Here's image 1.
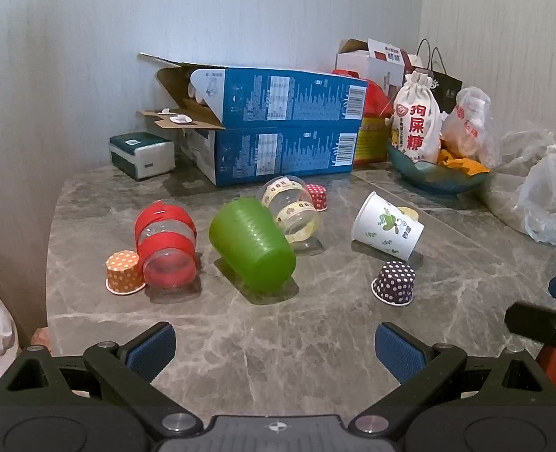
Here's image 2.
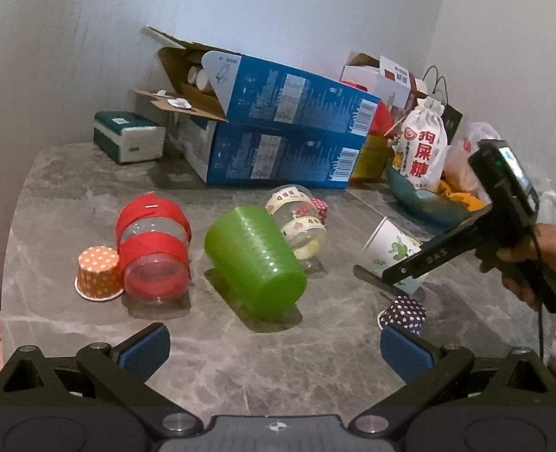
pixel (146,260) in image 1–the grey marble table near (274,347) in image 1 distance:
138 millimetres
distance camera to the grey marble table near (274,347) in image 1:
258 millimetres
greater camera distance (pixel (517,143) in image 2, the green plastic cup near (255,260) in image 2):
pixel (517,143) in image 2
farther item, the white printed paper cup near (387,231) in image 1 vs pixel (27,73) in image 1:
pixel (27,73) in image 1
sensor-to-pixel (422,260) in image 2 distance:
288 millimetres
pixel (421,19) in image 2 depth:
842 millimetres
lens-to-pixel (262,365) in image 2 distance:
223 millimetres
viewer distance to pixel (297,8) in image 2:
634 millimetres
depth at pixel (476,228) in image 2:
270 millimetres
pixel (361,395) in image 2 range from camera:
218 millimetres
